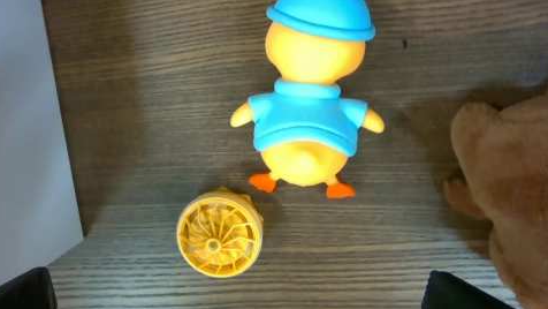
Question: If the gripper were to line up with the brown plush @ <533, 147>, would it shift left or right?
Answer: I'd say right.

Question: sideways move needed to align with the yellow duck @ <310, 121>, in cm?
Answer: Approximately 3.3 cm to the right.

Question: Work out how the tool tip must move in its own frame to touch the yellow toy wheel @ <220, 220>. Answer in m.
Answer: It's 0.013 m to the left, 0.058 m down and 0.110 m forward.

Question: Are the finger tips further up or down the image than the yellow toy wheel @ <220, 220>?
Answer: The finger tips are further down in the image.

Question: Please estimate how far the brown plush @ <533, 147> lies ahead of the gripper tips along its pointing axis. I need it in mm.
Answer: Estimated 69 mm.

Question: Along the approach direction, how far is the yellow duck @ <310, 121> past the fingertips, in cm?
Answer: I'd say 9.9 cm.

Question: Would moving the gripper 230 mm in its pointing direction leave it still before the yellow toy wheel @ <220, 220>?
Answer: no

